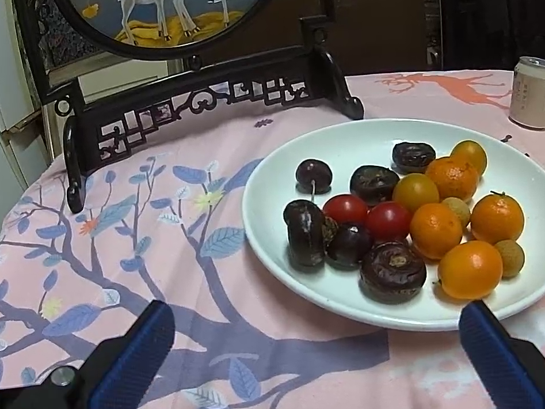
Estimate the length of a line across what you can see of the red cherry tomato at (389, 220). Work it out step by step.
True size ≈ 3.1 cm
Edges: (366, 223), (410, 219)
Apparent size = √((410 − 366)² + (223 − 219)²) = 44 px
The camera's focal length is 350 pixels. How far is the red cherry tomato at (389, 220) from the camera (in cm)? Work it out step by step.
Depth = focal length × true size ÷ apparent size = 350 × 3.1 ÷ 44 = 24.7 cm
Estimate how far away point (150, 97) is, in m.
0.395
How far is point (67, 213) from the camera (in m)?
0.340
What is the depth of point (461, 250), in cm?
19.5
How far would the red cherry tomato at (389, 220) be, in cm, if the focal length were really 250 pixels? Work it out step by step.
Depth = focal length × true size ÷ apparent size = 250 × 3.1 ÷ 44 = 17.6 cm
